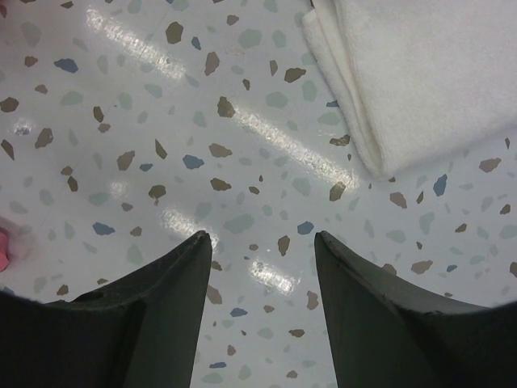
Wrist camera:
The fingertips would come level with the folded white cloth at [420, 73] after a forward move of 6.6 inches.
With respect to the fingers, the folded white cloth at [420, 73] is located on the right.
